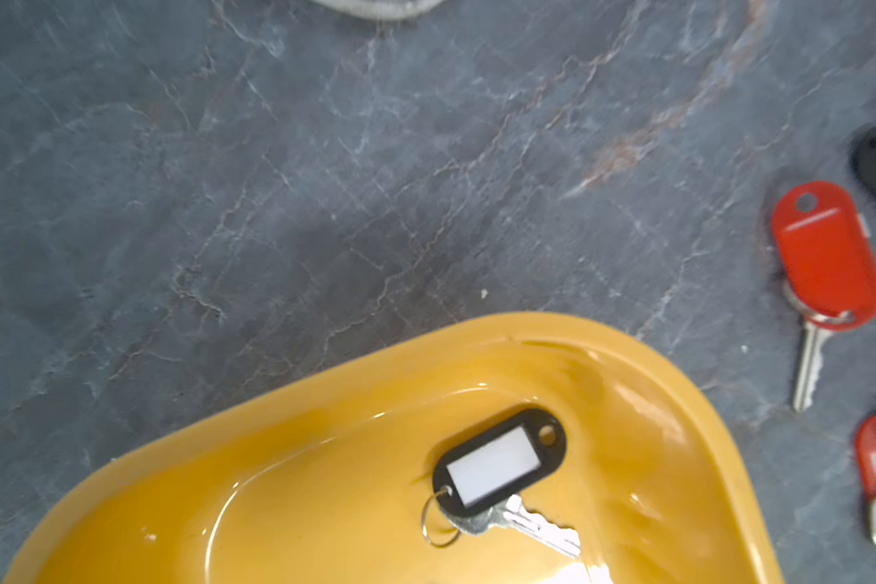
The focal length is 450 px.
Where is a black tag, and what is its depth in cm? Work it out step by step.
Pixel: (500, 461)
Endpoints: (437, 495), (562, 429)
Size in pixels = √((562 - 437)² + (495 - 429)²) = 141 px
Actual size ≈ 4.7 cm
Depth = focal length × actual size / size in pixels = 450 × 4.7 / 141 = 15.0 cm
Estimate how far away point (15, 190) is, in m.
0.147
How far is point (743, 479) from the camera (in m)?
0.095
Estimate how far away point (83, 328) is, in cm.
14.9
